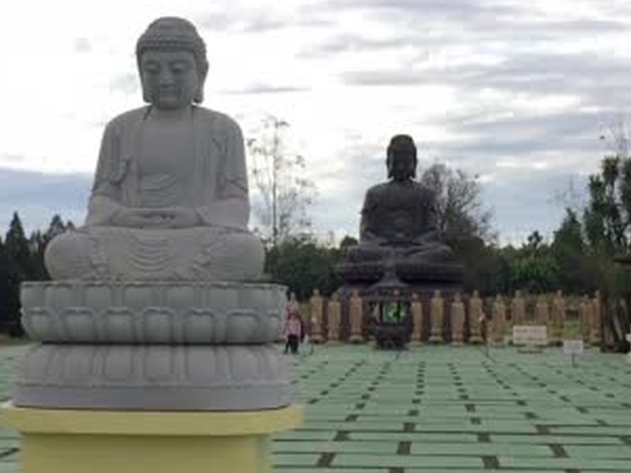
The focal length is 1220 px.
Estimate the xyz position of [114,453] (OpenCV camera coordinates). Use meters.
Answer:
(-0.84, 0.91, 5.08)

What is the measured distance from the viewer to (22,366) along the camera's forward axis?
5167mm

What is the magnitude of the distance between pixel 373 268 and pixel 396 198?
79.1 inches

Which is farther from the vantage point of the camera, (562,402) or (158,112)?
(562,402)

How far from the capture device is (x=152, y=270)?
5.35m

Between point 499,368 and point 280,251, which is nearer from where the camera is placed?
point 499,368

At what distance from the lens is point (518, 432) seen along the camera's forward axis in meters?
9.61

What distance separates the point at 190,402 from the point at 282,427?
48cm

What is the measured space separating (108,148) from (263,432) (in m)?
1.77

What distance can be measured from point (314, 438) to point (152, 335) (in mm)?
4252

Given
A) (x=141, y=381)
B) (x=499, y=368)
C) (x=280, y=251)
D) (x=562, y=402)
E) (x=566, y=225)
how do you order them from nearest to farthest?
1. (x=141, y=381)
2. (x=562, y=402)
3. (x=499, y=368)
4. (x=566, y=225)
5. (x=280, y=251)

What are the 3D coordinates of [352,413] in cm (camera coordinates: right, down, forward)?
(34, 163, 1121)

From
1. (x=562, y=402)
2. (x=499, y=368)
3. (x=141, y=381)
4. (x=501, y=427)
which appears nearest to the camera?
(x=141, y=381)

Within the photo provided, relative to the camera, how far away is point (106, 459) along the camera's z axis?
508cm

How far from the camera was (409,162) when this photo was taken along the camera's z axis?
3126 cm

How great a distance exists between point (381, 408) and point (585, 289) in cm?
2280

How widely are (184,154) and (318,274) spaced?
116ft

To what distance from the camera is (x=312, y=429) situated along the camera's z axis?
9.71 metres

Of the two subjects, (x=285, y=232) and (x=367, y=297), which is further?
(x=285, y=232)

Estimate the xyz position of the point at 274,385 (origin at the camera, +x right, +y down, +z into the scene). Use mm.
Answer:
(-177, 643, 5233)

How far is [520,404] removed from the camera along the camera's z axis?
12244mm

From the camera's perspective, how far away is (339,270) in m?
31.8

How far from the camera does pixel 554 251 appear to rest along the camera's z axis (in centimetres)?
4118
